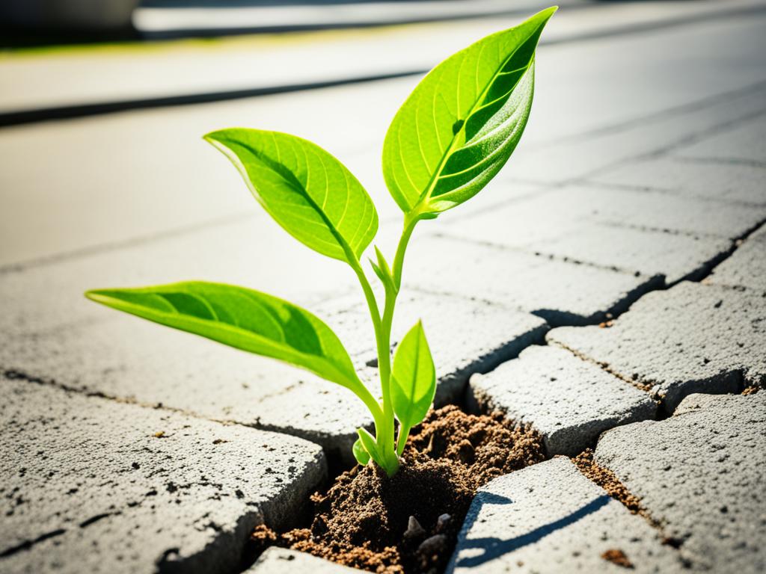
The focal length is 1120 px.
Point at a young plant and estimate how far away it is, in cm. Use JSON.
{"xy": [346, 225], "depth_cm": 31.9}
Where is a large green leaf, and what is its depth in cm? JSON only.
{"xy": [241, 323], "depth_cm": 30.0}
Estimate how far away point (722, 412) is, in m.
0.370
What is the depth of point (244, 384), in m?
0.447
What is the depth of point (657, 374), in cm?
40.4
